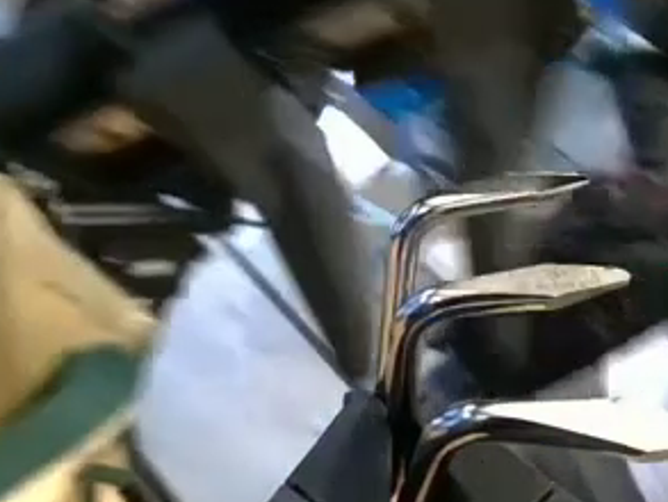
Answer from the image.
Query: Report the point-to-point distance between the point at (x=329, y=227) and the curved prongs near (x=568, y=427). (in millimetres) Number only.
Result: 78
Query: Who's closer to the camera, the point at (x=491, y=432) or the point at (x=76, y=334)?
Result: point at (x=491, y=432)
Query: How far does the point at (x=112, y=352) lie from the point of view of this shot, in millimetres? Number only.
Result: 280
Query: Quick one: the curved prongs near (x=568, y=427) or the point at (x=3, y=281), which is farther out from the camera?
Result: point at (x=3, y=281)
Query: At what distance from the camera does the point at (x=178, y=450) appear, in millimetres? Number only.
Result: 1639
